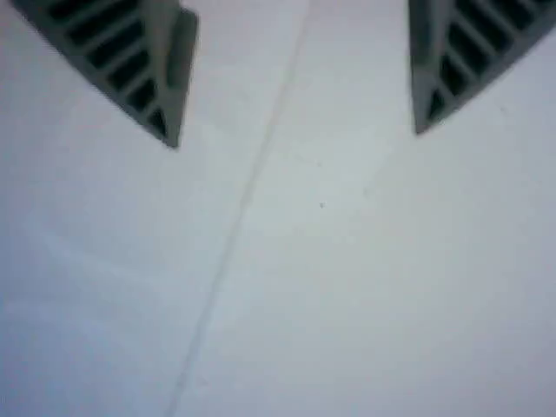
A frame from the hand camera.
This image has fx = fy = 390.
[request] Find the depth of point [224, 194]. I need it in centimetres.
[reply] 26.3 cm.
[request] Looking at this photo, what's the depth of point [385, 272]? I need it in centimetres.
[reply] 26.3 cm.
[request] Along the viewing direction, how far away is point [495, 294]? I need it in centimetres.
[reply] 26.2 cm.
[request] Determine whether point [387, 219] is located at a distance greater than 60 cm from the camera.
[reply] No.
